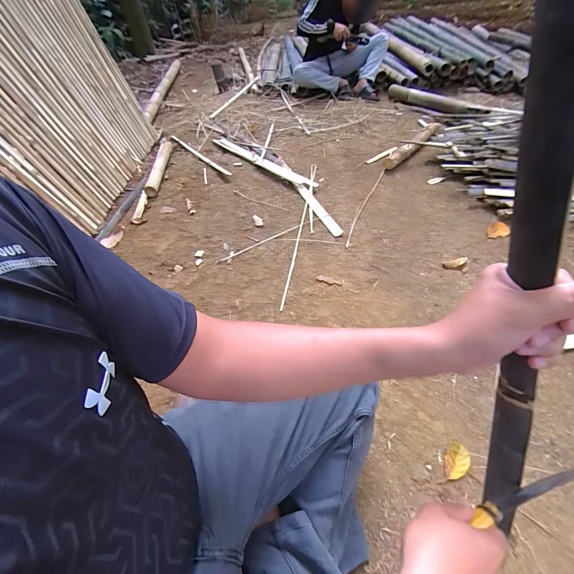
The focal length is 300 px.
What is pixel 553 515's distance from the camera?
22.75 inches

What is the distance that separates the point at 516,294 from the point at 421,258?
36.05 inches

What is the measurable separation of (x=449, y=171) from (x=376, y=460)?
4.400ft

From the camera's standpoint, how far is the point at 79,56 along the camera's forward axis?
1.550 m

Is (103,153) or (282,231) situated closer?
(282,231)

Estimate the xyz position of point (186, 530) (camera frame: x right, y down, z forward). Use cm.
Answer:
(-11.2, 27.2, 33.1)

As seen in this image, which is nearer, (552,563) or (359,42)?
(552,563)

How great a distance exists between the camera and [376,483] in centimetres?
62.4

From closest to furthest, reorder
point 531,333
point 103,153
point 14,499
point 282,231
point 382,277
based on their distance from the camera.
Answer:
point 14,499 < point 531,333 < point 382,277 < point 282,231 < point 103,153

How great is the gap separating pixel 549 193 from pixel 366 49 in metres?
2.496

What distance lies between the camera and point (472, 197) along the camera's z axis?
128.7cm

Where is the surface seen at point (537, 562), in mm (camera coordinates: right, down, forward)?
(453, 497, 534)

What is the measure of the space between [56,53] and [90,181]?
0.651m

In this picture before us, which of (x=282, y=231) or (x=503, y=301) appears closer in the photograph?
(x=503, y=301)

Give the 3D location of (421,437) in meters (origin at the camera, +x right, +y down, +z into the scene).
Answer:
(0.309, 0.344, 0.677)

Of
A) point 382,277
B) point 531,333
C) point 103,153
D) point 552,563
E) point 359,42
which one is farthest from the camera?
point 359,42

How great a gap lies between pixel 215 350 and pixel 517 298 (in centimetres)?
27.7

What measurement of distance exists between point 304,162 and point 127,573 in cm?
168.4

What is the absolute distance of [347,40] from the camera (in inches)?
83.35

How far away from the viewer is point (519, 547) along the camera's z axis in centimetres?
54.9

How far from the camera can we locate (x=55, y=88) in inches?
53.09

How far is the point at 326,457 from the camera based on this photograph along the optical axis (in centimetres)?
50.8

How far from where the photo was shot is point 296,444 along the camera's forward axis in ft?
1.587
